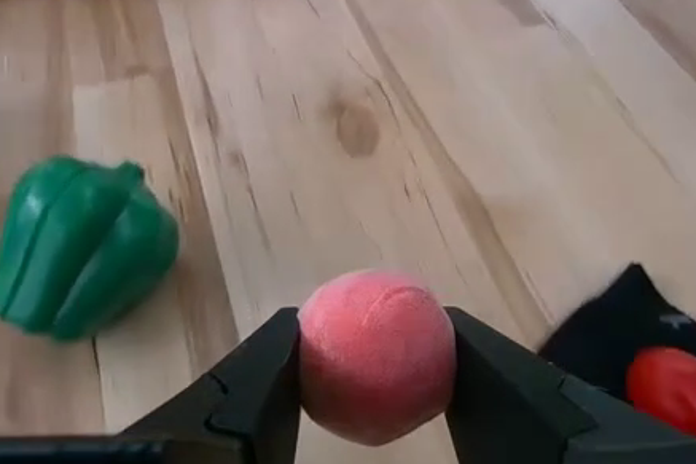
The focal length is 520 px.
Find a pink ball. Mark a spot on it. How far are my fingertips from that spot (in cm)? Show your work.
Where the fingertips would meet: at (379, 336), depth ~ 11.0 cm
Pink ball: at (375, 345), depth ~ 8.6 cm
Forward = object depth - fingertip depth = 8.6 - 11.0 = -2.4 cm
Right of the fingertips ~ -0.3 cm
Down from the fingertips ~ -0.3 cm
Straight-line distance = sqrt(forward**2 + right**2 + down**2) = sqrt((-2.4)**2 + (-0.3)**2 + (-0.3)**2) = 2.4 cm
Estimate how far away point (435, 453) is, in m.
0.15
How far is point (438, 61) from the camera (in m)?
0.23
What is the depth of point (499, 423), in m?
0.08
